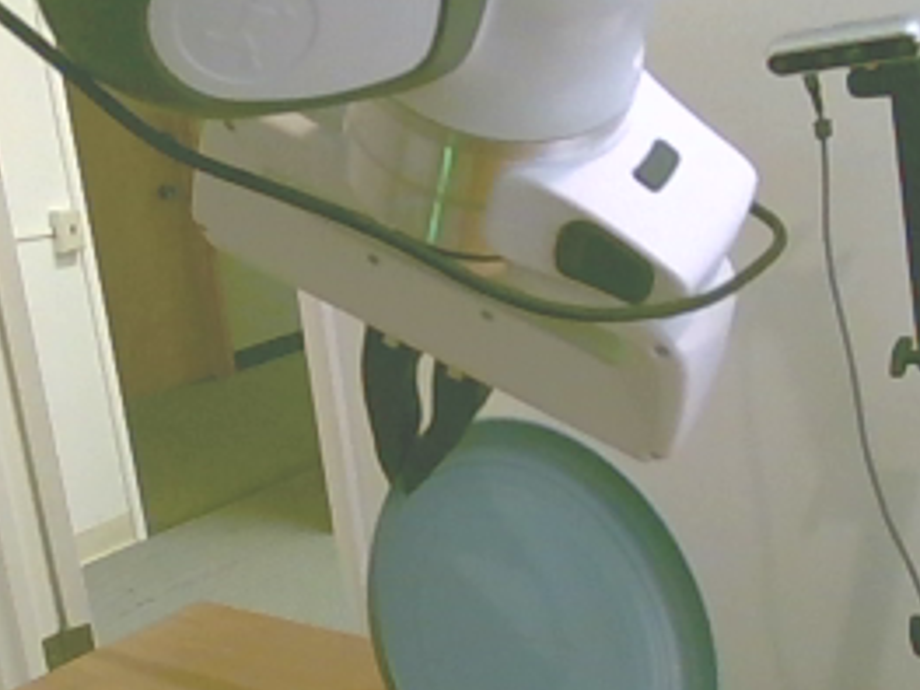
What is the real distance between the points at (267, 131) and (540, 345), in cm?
11.7
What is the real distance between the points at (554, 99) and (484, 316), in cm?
10.5
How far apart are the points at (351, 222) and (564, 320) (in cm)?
8.2
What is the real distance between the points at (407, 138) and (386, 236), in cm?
7.6
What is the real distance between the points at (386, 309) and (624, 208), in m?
0.118
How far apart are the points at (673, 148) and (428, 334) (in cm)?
11.5
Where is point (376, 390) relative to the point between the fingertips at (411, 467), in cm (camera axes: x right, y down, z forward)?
-1.4, -3.1, -4.2
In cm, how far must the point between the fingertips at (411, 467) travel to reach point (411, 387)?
6.3
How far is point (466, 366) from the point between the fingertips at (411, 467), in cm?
9.0
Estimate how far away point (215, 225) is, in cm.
51.2
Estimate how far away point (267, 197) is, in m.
0.488
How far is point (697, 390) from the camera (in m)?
0.445
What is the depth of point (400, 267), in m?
0.478
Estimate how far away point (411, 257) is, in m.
0.472
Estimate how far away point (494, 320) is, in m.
0.472
